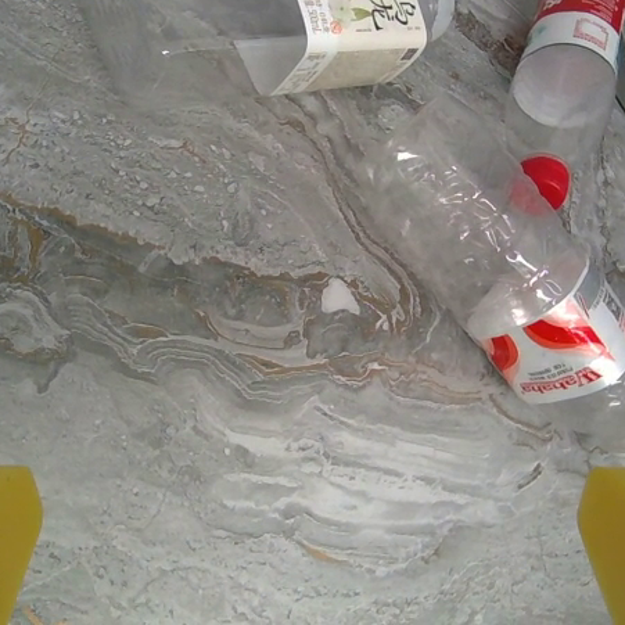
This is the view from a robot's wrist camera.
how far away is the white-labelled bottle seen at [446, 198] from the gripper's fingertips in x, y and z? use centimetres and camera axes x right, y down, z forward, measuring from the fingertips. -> (6.4, -7.7, 14.9)
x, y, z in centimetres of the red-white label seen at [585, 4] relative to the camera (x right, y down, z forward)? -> (18.6, -18.8, 35.1)
